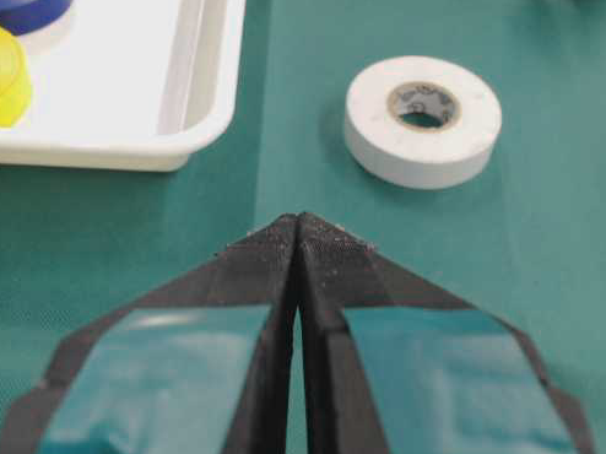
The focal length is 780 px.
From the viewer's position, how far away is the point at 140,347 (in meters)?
0.083

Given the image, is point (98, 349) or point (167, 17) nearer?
point (98, 349)

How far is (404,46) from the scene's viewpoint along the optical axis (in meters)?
0.402

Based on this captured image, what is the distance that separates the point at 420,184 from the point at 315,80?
8.2 cm

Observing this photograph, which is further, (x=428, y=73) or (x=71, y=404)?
(x=428, y=73)

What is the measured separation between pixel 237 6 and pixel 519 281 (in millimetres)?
170

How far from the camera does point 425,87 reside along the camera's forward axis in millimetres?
354

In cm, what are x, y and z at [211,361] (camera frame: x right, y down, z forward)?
(-1.0, 1.4, 8.1)

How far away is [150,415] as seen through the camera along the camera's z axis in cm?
7.4

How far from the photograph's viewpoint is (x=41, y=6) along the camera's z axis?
0.374 meters

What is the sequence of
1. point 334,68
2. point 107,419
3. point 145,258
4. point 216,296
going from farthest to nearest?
1. point 334,68
2. point 145,258
3. point 216,296
4. point 107,419

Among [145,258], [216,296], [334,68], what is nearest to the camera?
[216,296]

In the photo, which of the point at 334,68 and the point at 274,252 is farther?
the point at 334,68

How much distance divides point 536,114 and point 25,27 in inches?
9.93

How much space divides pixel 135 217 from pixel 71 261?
3.2 cm

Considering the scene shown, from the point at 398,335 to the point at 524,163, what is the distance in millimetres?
286

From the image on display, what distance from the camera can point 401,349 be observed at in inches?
3.25

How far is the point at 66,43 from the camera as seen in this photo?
1.251 ft

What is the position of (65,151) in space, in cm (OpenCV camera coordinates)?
(-9.2, -2.9, 29.9)

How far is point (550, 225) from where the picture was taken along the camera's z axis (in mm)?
331

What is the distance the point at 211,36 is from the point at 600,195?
19.0 centimetres

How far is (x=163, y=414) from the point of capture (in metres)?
0.074

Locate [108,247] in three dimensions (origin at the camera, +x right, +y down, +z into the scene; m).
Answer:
(-0.076, 0.008, 0.304)
